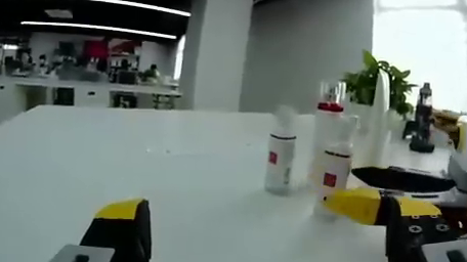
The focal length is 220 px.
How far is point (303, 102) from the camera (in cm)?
292.9
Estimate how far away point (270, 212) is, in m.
0.238
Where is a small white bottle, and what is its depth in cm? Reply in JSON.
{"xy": [284, 135], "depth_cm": 28.8}
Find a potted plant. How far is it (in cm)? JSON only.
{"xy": [361, 84], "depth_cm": 91.7}
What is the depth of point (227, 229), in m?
0.193
